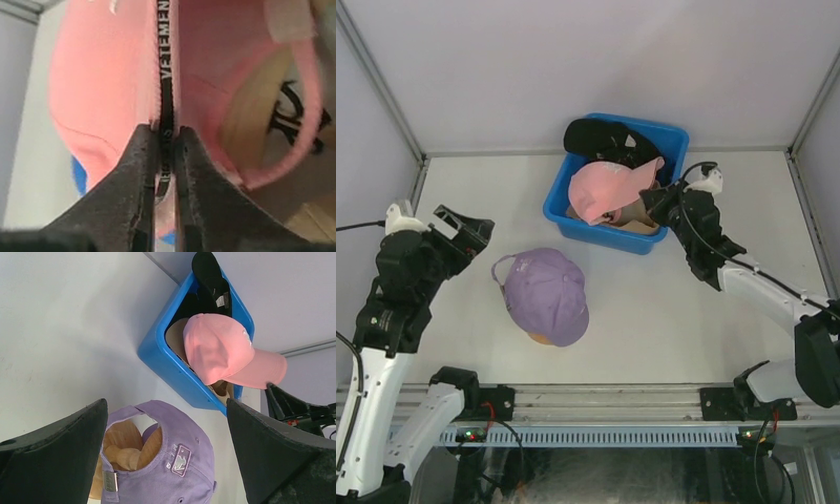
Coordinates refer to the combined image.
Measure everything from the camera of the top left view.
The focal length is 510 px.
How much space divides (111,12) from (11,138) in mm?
672

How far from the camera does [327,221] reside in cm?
23.3

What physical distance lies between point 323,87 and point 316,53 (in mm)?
21

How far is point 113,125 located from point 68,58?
0.052 metres

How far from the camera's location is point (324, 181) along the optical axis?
31.7 cm

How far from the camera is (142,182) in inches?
4.02

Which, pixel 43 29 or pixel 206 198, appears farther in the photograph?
pixel 43 29

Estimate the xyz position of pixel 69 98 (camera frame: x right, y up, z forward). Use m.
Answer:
(-0.047, 0.014, 0.245)

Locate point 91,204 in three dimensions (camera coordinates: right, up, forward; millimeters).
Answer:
(-13, -14, 91)

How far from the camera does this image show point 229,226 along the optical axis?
0.081 metres

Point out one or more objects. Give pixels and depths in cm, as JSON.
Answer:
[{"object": "pink hat", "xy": [104, 78], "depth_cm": 22.7}]

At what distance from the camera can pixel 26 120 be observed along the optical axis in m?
0.786

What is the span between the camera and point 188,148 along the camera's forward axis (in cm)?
12.4

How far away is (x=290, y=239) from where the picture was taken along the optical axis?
75 mm

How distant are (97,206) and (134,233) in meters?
0.013

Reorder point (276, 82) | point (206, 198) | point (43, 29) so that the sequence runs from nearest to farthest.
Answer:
point (206, 198) → point (276, 82) → point (43, 29)

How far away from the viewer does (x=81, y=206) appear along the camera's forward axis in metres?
0.091
